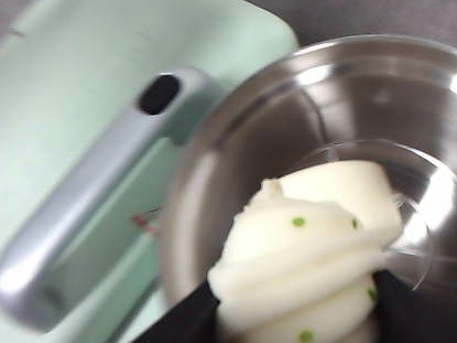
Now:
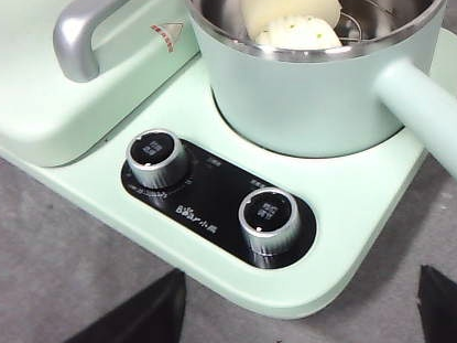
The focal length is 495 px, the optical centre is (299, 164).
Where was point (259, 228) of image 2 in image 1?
out of view
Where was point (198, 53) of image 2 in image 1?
hidden
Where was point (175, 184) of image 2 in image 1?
out of view
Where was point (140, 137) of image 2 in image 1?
out of view
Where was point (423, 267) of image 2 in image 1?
on the gripper
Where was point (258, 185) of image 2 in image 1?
out of view
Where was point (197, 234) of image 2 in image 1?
out of view
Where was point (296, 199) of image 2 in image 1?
out of view
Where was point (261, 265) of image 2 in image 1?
out of view
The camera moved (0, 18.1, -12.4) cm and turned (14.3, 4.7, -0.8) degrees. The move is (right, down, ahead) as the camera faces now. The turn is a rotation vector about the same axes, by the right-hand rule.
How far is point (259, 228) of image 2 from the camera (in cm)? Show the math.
In image 1: out of view, so can't triangulate
Estimated depth ~ 26.6 cm
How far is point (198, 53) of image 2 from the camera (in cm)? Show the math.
In image 1: hidden, so can't triangulate
Estimated depth ~ 38.1 cm
